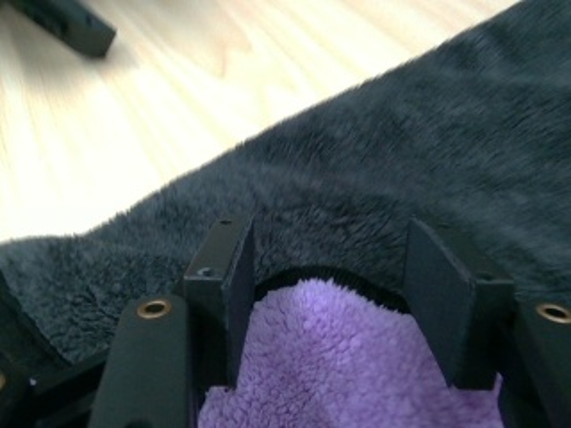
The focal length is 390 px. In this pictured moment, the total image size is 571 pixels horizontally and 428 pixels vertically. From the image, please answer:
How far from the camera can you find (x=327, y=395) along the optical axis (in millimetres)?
101

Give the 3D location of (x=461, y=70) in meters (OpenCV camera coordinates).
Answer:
(0.070, -0.057, 0.152)

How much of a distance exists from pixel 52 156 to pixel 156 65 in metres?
0.066

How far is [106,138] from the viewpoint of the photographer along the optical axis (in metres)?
0.168

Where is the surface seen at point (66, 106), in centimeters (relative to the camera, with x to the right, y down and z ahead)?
(-10.2, -5.1, 18.2)

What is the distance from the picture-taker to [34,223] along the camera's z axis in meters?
0.147

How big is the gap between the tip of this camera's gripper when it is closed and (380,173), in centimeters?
3.0

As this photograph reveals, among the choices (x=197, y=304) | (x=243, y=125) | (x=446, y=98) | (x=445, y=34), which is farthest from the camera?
(x=445, y=34)

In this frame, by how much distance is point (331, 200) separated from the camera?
11.0 centimetres

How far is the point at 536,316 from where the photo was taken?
62 millimetres

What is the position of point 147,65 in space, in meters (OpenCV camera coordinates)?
(-0.069, -0.074, 0.193)

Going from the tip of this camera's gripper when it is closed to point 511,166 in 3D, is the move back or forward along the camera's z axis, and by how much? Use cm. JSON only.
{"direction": "forward", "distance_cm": 1.9}

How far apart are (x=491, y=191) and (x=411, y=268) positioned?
5.6 cm

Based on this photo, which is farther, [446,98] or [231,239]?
[446,98]

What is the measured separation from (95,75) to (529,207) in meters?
0.198

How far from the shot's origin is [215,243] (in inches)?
3.27

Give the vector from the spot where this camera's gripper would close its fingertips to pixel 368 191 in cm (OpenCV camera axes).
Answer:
(1.3, -1.5, 0.0)

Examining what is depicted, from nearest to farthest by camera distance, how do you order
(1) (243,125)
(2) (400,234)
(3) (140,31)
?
(2) (400,234)
(1) (243,125)
(3) (140,31)

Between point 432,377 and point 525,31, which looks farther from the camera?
point 525,31

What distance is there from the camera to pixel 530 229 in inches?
4.67

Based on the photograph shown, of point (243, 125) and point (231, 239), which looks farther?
point (243, 125)

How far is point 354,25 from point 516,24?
7.4 cm

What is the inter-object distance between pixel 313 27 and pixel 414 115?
0.092 meters

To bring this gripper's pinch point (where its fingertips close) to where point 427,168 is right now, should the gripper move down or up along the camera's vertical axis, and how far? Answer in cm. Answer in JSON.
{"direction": "up", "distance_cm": 2.4}

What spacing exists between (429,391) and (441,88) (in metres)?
0.109

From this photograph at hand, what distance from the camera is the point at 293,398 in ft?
0.292

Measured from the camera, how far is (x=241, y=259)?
81 mm
